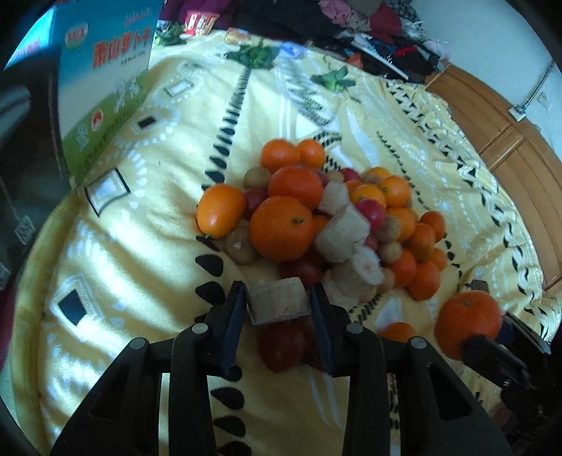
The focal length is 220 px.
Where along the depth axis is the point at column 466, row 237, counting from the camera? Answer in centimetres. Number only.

29.6

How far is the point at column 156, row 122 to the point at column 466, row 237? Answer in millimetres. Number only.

509

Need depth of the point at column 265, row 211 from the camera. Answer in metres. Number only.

0.127

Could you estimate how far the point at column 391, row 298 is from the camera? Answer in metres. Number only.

0.177

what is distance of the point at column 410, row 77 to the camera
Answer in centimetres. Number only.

89.4

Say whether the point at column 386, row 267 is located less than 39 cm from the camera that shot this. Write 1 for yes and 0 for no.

1

